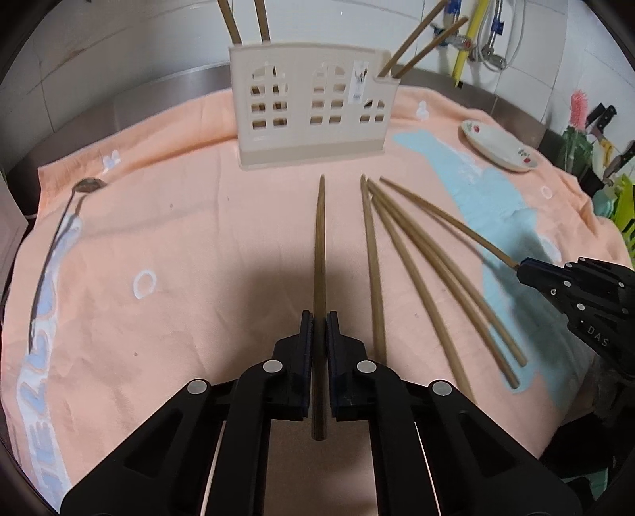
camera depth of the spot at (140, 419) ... 9.5 centimeters
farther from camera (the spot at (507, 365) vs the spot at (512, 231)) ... the spot at (512, 231)
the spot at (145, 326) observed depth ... 13.6 centimeters
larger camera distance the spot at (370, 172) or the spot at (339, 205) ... the spot at (370, 172)
